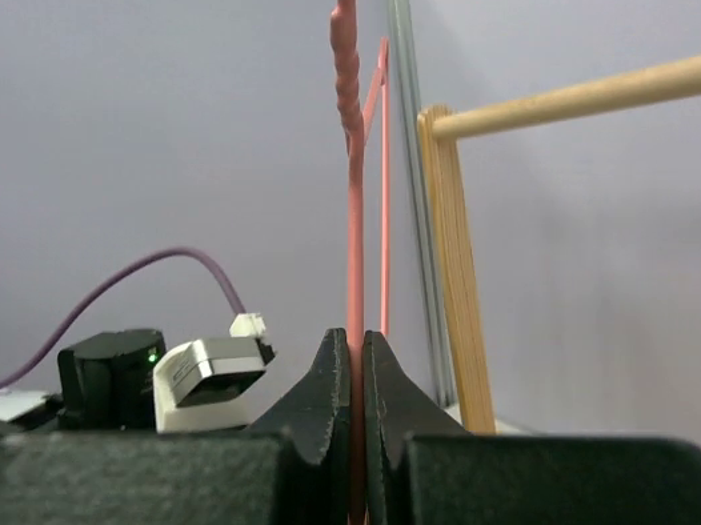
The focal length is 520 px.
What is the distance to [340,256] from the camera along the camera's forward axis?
98.4 centimetres

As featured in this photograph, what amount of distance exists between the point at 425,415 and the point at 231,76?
2.807ft

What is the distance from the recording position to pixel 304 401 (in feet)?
0.305

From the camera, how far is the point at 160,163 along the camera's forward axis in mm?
800

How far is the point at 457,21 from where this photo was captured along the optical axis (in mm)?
904

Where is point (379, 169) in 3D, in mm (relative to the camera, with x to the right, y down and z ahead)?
(55, -177, 1006)

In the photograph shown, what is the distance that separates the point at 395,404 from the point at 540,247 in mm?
819

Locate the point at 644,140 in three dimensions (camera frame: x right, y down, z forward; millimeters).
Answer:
(386, -160, 675)

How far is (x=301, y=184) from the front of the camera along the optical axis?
931mm

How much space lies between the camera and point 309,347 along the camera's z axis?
964 mm

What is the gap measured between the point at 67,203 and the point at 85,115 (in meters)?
0.127

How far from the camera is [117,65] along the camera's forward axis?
30.02 inches

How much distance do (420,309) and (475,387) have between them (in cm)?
42.8

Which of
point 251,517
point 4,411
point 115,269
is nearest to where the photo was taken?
point 251,517

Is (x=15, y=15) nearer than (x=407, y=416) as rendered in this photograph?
No

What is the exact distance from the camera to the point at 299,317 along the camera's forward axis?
3.107ft

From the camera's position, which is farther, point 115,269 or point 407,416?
point 115,269
